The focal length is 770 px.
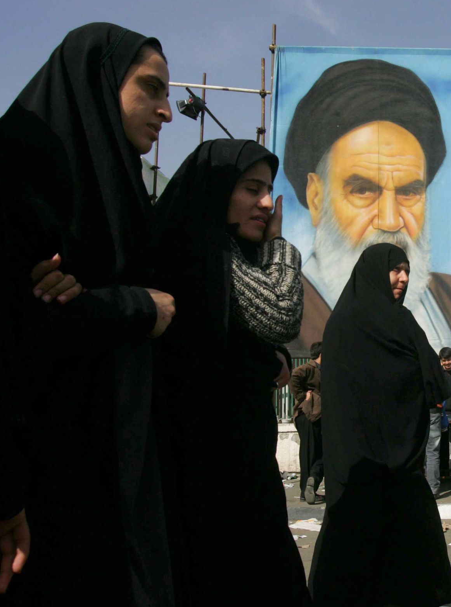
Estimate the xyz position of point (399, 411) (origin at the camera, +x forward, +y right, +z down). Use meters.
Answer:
(3.49, 0.79, 0.49)

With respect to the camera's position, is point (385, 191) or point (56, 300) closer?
point (56, 300)

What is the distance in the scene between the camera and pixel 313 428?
331 inches

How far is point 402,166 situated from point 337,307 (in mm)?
7213

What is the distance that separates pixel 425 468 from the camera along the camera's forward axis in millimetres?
8408

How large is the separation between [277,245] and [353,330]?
155cm

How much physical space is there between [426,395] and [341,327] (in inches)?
22.3

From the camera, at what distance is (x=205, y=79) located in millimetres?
15459

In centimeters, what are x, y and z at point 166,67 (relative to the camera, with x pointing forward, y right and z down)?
(182, -14, -56)

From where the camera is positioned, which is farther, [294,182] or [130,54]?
[294,182]

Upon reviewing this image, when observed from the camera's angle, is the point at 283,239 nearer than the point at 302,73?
Yes

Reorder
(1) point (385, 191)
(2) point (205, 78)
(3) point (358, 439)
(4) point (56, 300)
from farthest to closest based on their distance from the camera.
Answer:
(2) point (205, 78)
(1) point (385, 191)
(3) point (358, 439)
(4) point (56, 300)

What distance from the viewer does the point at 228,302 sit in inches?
76.7

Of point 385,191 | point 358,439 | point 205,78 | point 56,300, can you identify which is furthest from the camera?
point 205,78

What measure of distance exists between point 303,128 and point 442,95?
200 centimetres

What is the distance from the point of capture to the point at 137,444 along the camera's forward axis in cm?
156

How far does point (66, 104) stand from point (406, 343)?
241 centimetres

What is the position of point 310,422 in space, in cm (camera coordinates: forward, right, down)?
(845, 93, 130)

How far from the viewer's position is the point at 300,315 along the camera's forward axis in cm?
204

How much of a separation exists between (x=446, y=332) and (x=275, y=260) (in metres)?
8.57

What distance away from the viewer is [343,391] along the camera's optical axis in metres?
3.53

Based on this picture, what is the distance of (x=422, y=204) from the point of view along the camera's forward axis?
34.2ft

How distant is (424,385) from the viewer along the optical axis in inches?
144
